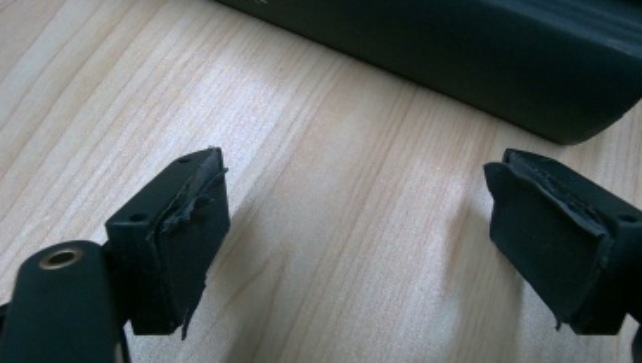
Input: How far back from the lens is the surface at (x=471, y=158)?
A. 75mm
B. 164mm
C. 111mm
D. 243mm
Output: C
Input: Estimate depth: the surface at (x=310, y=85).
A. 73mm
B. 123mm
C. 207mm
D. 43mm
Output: B
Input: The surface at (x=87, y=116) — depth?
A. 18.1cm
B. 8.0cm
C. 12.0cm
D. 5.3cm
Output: C
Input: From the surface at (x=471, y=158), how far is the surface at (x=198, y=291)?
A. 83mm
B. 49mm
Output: A
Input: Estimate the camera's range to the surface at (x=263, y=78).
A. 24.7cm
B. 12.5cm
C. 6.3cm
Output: B
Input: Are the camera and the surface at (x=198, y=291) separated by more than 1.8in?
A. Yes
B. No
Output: A
